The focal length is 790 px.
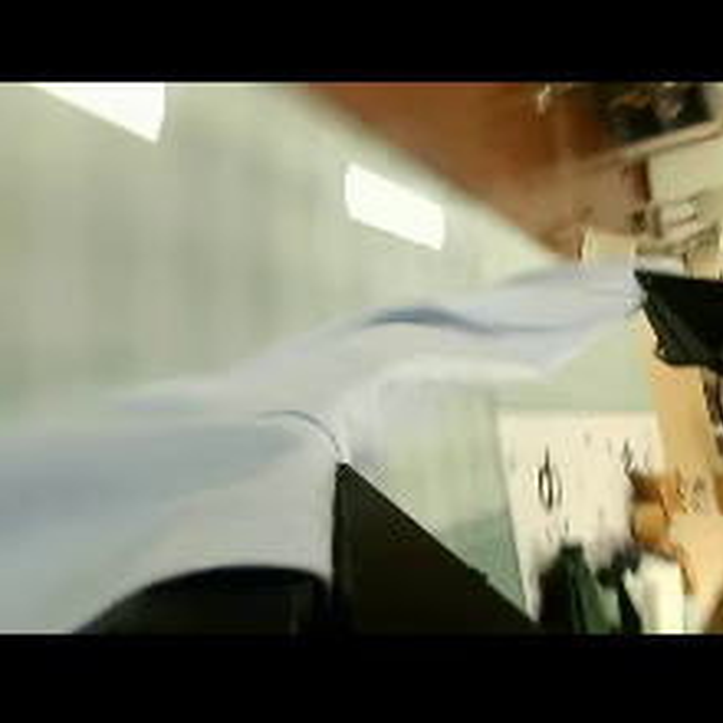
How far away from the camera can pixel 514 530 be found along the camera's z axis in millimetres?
931

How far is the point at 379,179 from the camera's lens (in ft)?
2.56

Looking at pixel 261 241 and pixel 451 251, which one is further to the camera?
pixel 451 251

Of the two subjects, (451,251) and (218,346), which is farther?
(451,251)

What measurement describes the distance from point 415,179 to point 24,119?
0.50 meters

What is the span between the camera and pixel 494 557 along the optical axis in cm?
87.2

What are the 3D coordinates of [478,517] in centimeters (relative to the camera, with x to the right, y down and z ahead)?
(12.6, 17.0, 85.9)

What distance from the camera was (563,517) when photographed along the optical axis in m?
1.08

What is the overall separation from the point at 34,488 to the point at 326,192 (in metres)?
0.38

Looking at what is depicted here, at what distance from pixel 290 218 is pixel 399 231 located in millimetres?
195

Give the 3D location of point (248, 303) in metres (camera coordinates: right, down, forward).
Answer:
(-0.082, -0.042, 0.572)

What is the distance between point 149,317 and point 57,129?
0.393 feet

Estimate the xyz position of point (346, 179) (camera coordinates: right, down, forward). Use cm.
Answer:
(-1.4, -16.6, 72.2)

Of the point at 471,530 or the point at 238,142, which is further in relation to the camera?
the point at 471,530

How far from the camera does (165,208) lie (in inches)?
19.87

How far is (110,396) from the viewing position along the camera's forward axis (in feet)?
1.48

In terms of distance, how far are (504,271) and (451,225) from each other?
0.16 meters

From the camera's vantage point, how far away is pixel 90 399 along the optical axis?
43.7cm

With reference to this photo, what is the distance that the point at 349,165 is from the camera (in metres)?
0.72

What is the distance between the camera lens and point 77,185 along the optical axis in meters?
0.44

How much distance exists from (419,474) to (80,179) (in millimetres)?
448
